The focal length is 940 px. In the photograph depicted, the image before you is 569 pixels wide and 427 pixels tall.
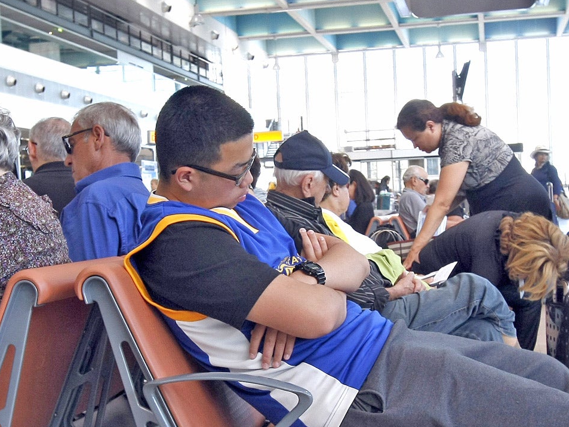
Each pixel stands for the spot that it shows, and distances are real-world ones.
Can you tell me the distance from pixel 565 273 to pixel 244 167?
10.7 ft

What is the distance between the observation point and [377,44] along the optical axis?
1188 inches

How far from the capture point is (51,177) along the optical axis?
3959mm

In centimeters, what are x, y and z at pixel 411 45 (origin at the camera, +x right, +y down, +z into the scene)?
(398, -524, 3015)

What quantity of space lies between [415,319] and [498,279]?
722 mm

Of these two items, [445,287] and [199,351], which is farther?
[445,287]

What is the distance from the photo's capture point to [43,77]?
1816 centimetres

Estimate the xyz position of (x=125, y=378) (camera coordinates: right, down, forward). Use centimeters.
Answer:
(-35, 36, 204)

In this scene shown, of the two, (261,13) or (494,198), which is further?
(261,13)

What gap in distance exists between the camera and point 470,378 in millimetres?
2084

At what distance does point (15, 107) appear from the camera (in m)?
17.0

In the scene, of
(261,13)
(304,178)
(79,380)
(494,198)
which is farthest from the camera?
(261,13)

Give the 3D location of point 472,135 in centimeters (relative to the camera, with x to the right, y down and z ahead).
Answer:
(97, -39, 491)

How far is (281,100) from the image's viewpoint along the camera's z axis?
105 feet

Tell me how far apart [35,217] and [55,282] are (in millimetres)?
365

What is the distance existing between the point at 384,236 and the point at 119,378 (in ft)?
11.7

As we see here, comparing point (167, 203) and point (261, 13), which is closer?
point (167, 203)

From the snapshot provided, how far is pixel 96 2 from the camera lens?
70.6 feet

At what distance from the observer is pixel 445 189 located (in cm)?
487

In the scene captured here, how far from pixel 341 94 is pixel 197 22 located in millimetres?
8913

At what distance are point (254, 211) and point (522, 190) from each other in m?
2.76

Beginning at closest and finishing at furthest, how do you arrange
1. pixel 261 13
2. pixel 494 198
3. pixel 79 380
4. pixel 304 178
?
pixel 79 380, pixel 304 178, pixel 494 198, pixel 261 13

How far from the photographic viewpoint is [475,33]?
96.2ft
